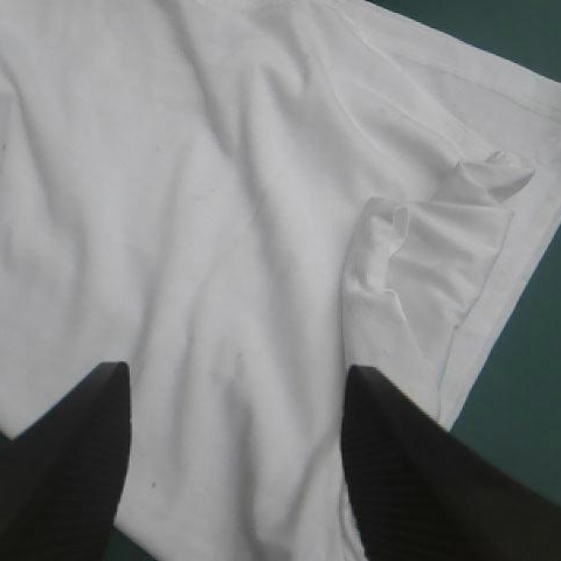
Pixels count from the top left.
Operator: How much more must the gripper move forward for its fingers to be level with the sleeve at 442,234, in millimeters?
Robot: Around 201 mm to go.
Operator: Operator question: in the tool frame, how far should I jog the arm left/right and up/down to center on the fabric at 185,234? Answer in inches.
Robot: You'd move 1.1 in to the left and 1.4 in down.
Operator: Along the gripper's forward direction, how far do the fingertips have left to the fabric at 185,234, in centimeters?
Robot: 21.5 cm forward.
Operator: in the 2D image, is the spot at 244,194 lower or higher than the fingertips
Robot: The spot at 244,194 is higher in the 2D image.
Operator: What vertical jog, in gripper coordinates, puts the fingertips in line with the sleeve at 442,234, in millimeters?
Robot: Move the gripper 30 mm down.
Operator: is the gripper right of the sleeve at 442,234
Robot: no
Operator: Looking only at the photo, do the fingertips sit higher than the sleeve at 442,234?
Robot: No.
